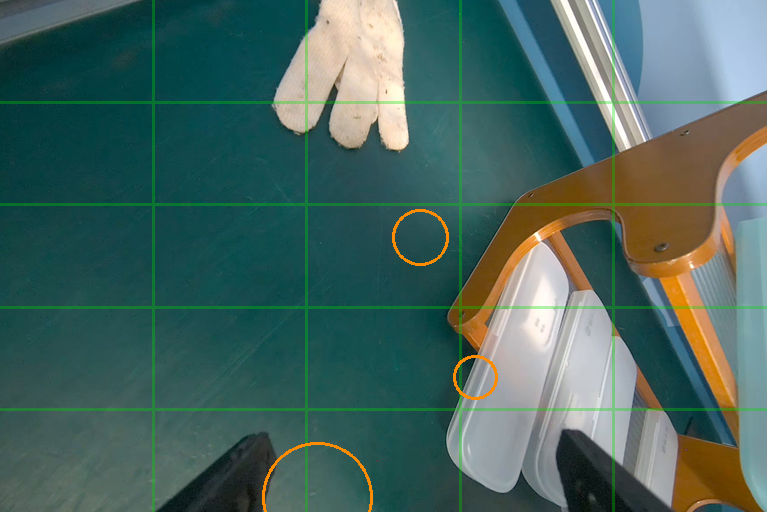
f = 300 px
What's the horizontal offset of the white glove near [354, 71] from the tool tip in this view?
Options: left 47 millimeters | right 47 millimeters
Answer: left 47 millimeters
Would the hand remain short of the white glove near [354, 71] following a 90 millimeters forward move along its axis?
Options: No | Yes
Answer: Yes
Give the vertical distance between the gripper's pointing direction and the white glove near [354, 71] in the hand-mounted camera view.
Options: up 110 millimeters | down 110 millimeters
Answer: up 110 millimeters
